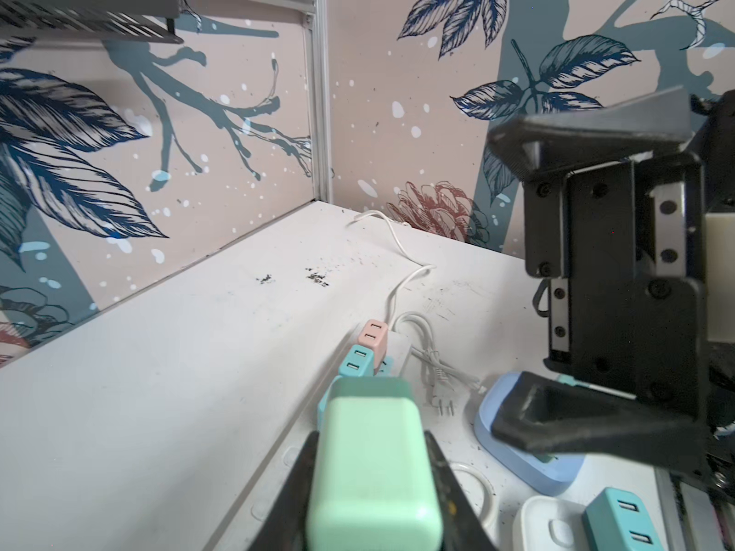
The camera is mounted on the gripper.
I need to know which of the spot at <170, 169> and the spot at <602, 507> is farther from the camera. Answer: The spot at <170, 169>.
Which is nearer in depth, the spot at <677, 366> or the plug at <374, 467>? Answer: The plug at <374, 467>.
Estimate the distance between the camera and the spot at <97, 349>. (in cm) Answer: Approximately 41.9 cm.
what depth is the spot at <609, 167> at
(in cm) Answer: Approximately 14.7 cm.
What's the distance to the spot at <189, 211> from the camera position? (in cm) Answer: Approximately 59.8 cm.
I need to know if the spot at <236, 268> is closer than 100 cm to the camera. Reply YES or NO. Answer: YES.
Next, the distance between the spot at <236, 268> and the spot at <170, 169>. (in cm) Answer: Approximately 19.8 cm.
Could you work out the distance between the spot at <97, 349> and the plug at <374, 467>? (in cm) Answer: Approximately 51.0 cm.
